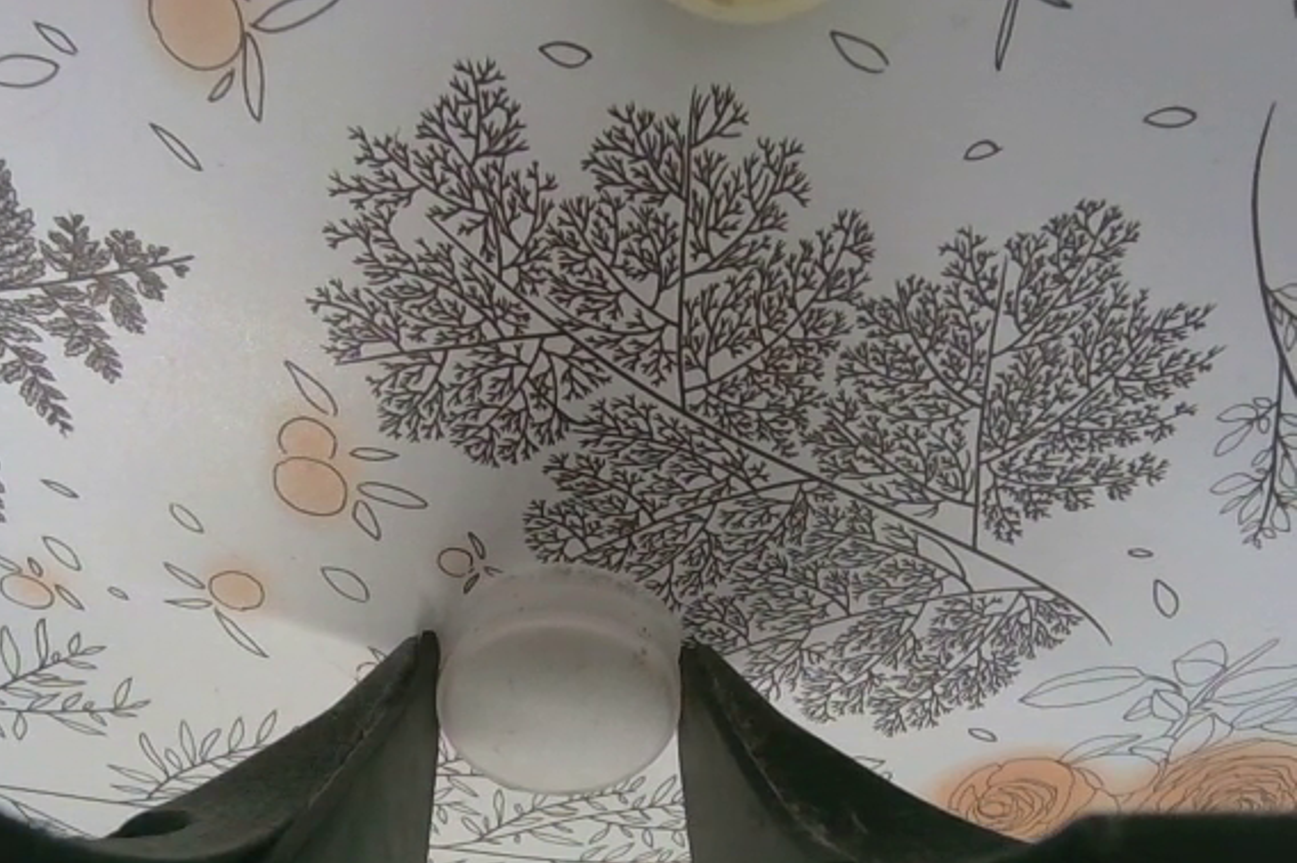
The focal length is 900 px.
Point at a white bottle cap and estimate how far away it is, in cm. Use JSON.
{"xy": [562, 711], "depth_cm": 13.9}
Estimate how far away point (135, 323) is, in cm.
11.8
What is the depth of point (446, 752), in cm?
16.3
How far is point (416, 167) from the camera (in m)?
0.108
